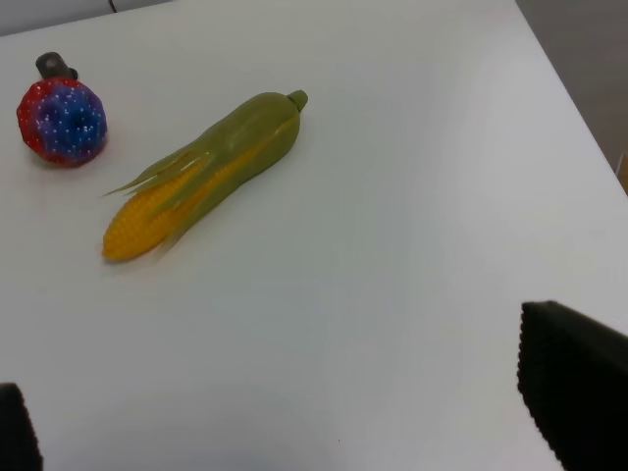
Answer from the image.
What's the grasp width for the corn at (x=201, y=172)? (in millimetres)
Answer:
about 48mm
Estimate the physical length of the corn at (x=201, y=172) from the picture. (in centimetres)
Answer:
about 17.7cm
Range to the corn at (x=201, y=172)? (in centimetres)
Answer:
about 41.8cm
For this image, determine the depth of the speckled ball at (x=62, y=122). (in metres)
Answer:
about 0.444m
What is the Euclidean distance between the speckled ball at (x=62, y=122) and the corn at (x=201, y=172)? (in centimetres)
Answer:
about 11.7cm
